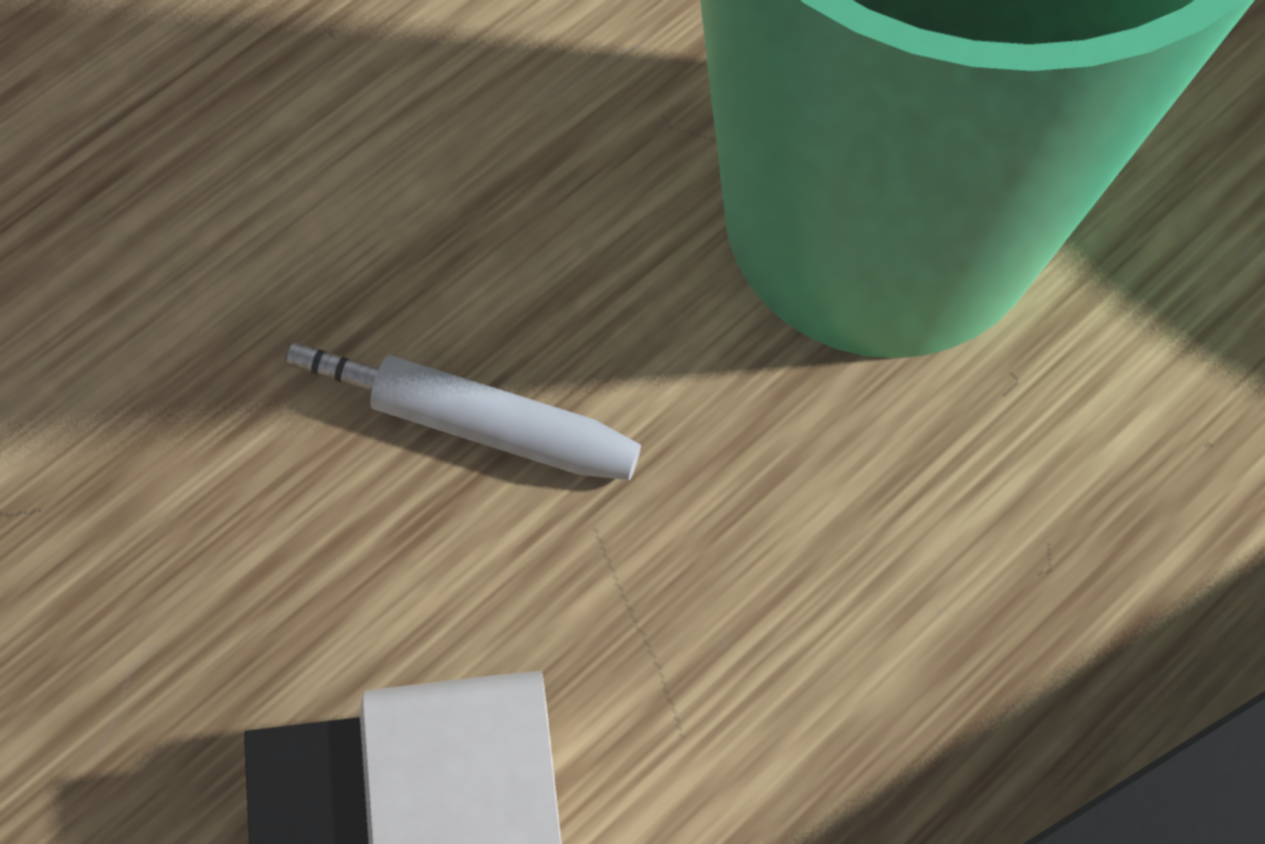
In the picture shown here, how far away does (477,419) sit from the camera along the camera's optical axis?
25.3 centimetres

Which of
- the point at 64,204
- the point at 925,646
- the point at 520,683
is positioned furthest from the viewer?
the point at 64,204

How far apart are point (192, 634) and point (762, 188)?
0.096 metres

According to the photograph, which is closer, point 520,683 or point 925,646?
point 520,683

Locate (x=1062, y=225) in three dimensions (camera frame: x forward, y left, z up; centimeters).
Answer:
(23.0, -5.3, 2.4)

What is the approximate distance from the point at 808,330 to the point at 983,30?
0.162 ft

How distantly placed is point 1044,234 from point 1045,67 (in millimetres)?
52

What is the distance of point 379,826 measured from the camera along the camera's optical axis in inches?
8.68

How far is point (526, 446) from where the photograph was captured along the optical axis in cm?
25.3

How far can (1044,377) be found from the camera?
0.867 feet

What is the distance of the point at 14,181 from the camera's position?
275 mm

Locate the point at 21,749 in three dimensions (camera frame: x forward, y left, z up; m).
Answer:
(0.242, 0.080, -0.043)

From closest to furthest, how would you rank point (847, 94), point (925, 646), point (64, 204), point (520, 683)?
point (847, 94), point (520, 683), point (925, 646), point (64, 204)

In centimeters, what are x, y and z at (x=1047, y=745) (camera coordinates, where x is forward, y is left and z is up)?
(24.4, -5.5, -4.3)

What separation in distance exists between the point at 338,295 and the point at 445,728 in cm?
7.3

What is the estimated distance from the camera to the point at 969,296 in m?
0.243

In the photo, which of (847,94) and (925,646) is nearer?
(847,94)

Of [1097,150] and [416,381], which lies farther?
[416,381]

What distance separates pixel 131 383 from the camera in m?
0.262

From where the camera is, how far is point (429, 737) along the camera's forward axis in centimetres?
22.5

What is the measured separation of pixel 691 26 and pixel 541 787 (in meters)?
0.125

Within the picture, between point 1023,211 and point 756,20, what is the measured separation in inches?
1.69

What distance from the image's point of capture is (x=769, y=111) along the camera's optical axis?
21.0 centimetres
